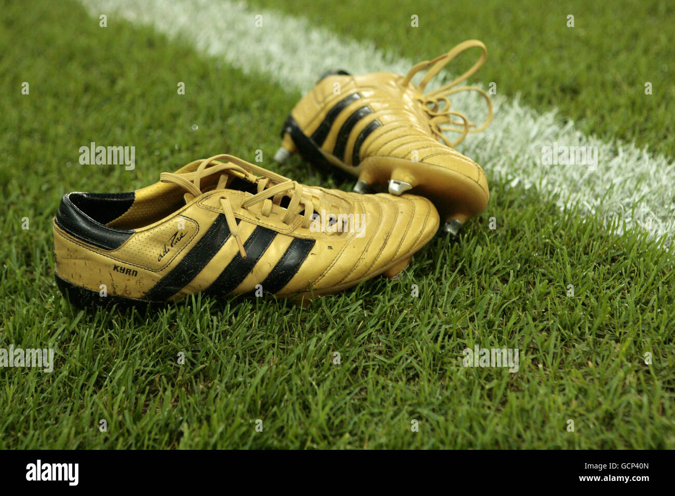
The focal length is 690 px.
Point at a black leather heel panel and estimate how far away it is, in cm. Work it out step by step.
Pixel: (90, 224)
Opposite edges: (58, 208), (132, 233)
Size in pixels = √((132 − 58)² + (233 − 208)²) = 78 px
Real size ≈ 5.5 cm
Distance from the camera = focal length × real size / size in pixels = 690 × 5.5 / 78 = 48.7 cm
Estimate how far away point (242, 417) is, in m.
0.46
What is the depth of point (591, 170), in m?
0.68
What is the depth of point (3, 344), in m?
0.51
